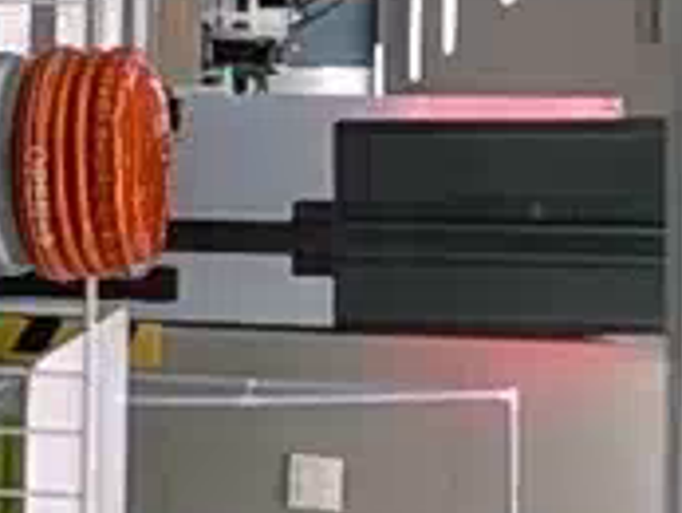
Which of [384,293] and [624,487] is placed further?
[624,487]

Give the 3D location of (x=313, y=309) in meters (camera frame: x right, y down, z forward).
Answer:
(-0.071, 0.120, 2.008)

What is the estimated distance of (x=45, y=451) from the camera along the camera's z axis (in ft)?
3.467

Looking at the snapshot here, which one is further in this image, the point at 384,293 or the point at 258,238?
the point at 384,293

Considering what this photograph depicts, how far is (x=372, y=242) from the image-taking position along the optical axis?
1272 millimetres

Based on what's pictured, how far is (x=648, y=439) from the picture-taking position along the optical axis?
2.046 meters

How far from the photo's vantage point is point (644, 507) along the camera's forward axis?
2.063 m

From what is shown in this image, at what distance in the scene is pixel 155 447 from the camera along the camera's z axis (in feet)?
6.569

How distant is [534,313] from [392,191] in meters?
0.282

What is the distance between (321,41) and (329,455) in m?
6.078

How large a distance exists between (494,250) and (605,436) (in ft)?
2.941

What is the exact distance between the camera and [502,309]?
1.363 m

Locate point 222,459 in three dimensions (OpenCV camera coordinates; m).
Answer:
(-0.280, 0.466, 2.007)

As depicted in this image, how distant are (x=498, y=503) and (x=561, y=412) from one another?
0.244 m

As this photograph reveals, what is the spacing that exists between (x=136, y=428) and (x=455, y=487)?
2.395ft

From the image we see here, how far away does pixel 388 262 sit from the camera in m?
1.301

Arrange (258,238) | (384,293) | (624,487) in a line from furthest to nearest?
(624,487), (384,293), (258,238)

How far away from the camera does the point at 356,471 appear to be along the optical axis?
6.578 ft

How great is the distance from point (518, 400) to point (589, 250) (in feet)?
2.492

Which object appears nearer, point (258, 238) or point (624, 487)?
point (258, 238)

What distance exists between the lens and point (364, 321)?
1.401 m

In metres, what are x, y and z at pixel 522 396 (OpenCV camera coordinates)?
(0.391, 0.306, 2.026)

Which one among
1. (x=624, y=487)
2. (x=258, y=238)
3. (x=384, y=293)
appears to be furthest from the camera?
(x=624, y=487)
